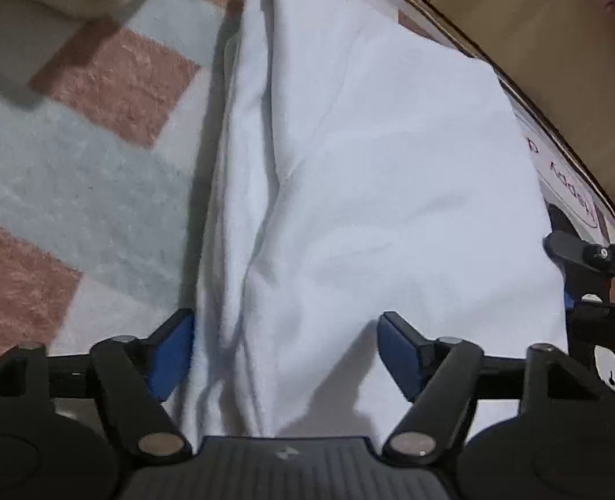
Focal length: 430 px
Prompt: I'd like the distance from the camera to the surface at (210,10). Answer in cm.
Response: ~23.2 cm

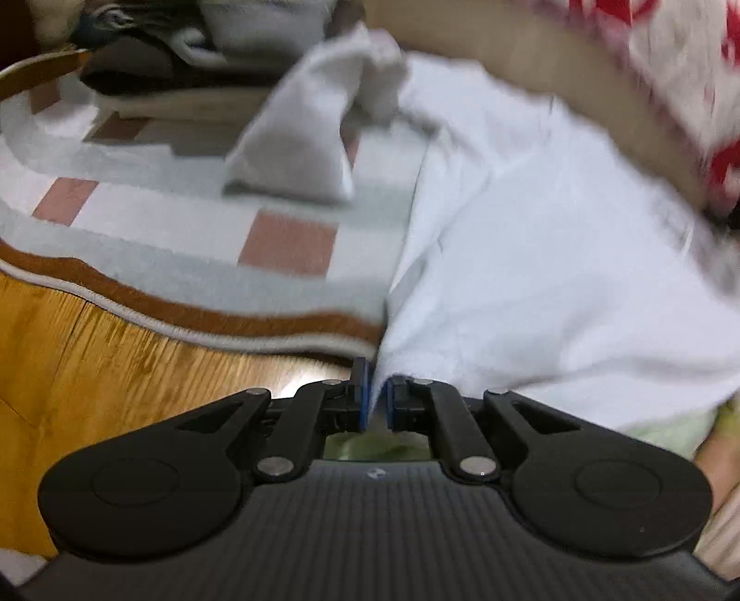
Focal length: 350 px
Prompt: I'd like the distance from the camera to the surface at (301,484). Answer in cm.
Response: ~5.7 cm

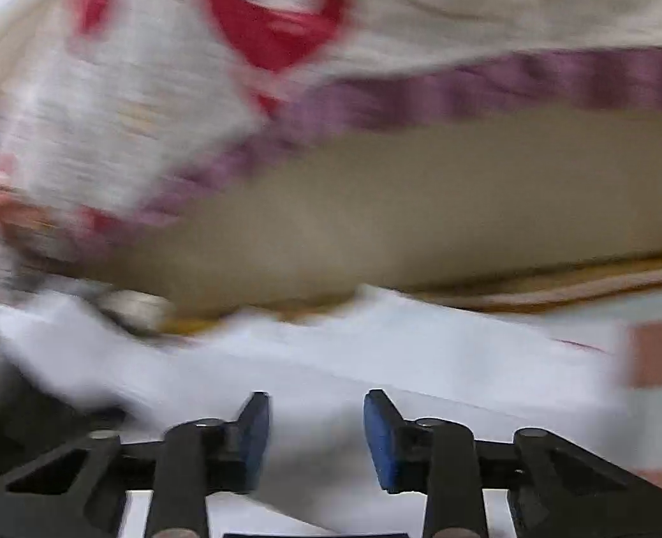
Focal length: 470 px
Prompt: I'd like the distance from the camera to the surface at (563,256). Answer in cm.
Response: ~39.9 cm

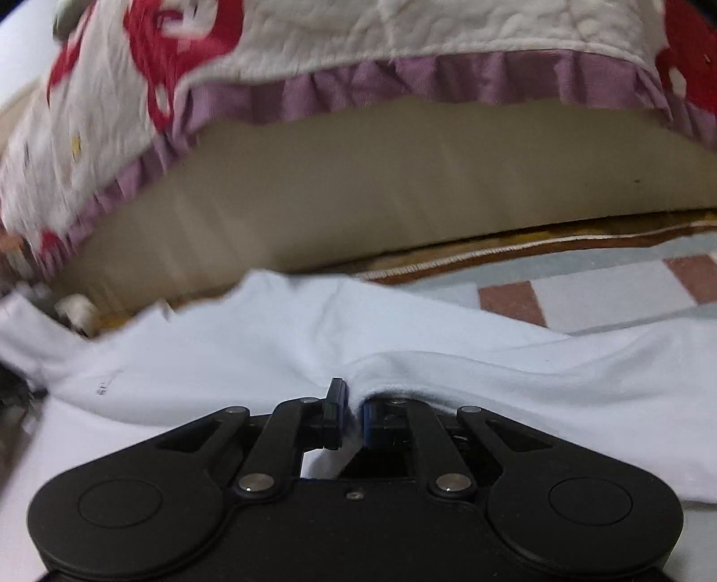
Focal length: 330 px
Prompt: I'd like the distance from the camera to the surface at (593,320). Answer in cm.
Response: ~18.7 cm

